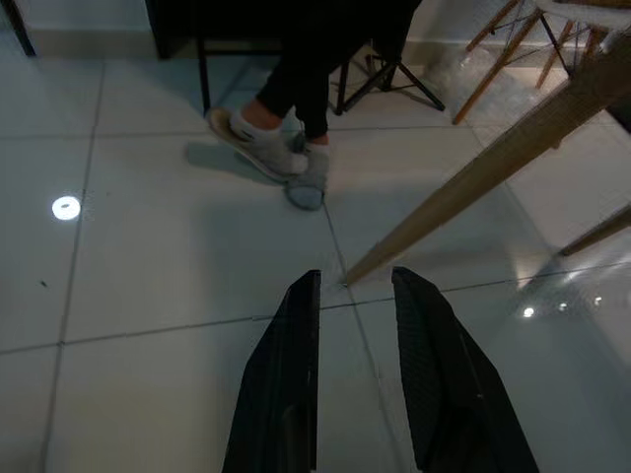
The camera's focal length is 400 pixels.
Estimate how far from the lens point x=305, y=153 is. Around 110.8 cm.
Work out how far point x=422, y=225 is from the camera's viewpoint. Around 61.6 cm.
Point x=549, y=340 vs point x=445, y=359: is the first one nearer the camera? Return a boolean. False
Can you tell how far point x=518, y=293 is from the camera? Around 100.0 cm.
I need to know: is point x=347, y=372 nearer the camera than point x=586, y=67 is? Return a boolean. False
